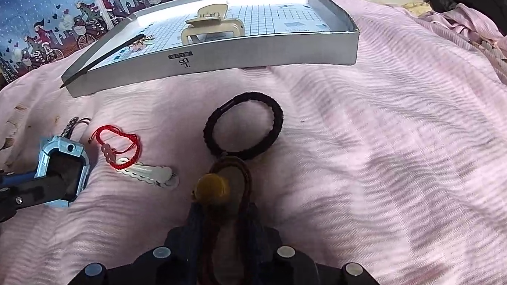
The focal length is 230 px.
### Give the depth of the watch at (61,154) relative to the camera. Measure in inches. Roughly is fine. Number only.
6

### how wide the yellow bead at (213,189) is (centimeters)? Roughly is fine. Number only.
2

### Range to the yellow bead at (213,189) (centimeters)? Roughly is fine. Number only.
11

